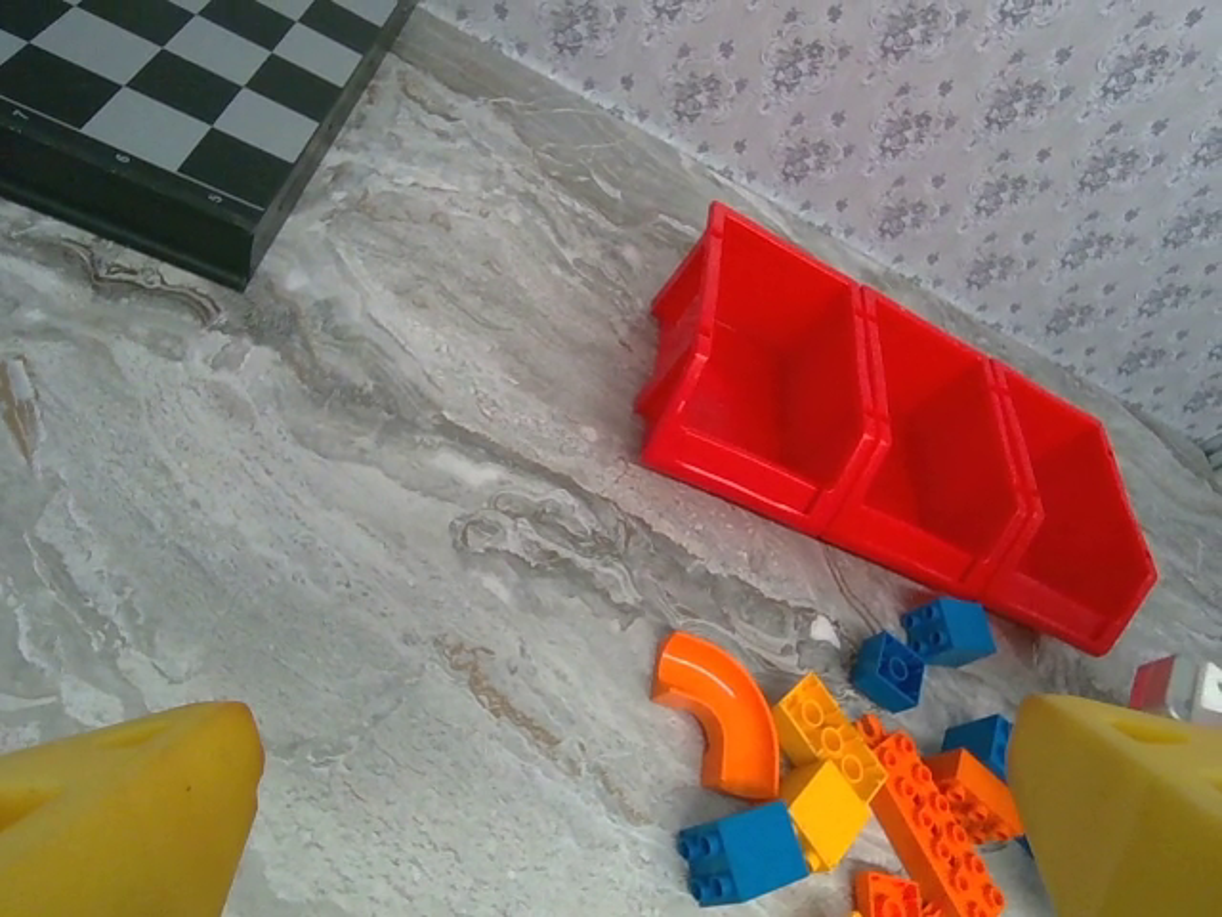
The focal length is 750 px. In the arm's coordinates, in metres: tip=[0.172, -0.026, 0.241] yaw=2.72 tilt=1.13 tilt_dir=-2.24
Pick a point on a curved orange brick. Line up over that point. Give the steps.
Curved orange brick: pixel (722, 703)
Where the gripper would land: (323, 900)
Error right in the picture ≈ 0.164 m
Error up in the picture ≈ 0.089 m
Picture right, in the arm's axes = (cos(yaw), sin(yaw)) = (cos(2.72), sin(2.72)) = (-0.912, 0.409)
Picture up, in the arm's axes = (-sin(yaw), cos(yaw)) = (-0.409, -0.912)
Move = error right × picture right + error up × picture up = 0.164 × (-0.912, 0.409) + 0.089 × (-0.409, -0.912) = (-0.186, -0.014) m
New position = tip + move = (0.172, -0.026) + (-0.186, -0.014) = (-0.014, -0.040) m
Length of the move = √((-0.186)² + (-0.014)²) = 0.187 m
Already lined up (within 0.02 m)? 0.187 ≥ 0.02, so no
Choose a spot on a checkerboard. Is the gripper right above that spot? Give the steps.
Checkerboard: pixel (172, 115)
Where the gripper would land: (323, 900)
Error right in the picture ≈ -0.151 m
Error up in the picture ≈ 0.317 m
Picture right, in the arm's axes = (cos(yaw), sin(yaw)) = (cos(2.72), sin(2.72)) = (-0.912, 0.409)
Picture up, in the arm's axes = (-sin(yaw), cos(yaw)) = (-0.409, -0.912)
Move = error right × picture right + error up × picture up = -0.151 × (-0.912, 0.409) + 0.317 × (-0.409, -0.912) = (0.008, -0.351) m
New position = tip + move = (0.172, -0.026) + (0.008, -0.351) = (0.180, -0.377) m
Length of the move = √(0.008² + (-0.351)²) = 0.351 m
Lined up (within 0.02 m)? 0.351 ≥ 0.02, so no
